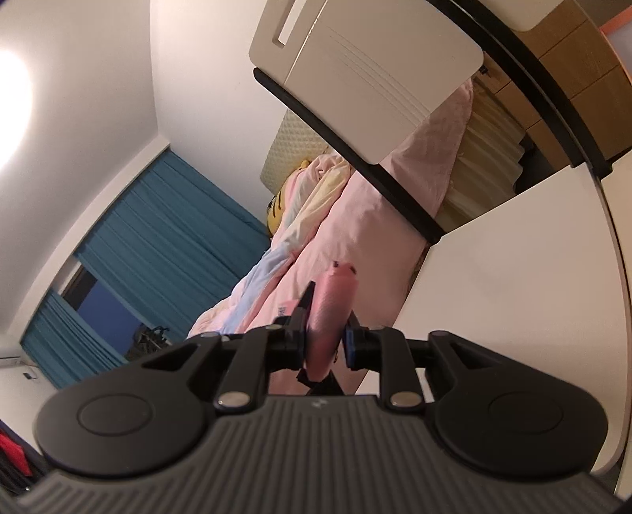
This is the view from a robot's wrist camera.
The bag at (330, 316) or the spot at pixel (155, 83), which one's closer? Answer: the bag at (330, 316)
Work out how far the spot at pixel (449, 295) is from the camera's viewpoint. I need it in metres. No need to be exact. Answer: 0.39 m
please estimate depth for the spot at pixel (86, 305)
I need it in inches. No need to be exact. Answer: 98 in
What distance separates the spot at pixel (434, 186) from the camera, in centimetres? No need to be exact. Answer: 61 cm
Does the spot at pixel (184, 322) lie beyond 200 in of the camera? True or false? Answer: false
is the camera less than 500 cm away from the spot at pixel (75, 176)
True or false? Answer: true
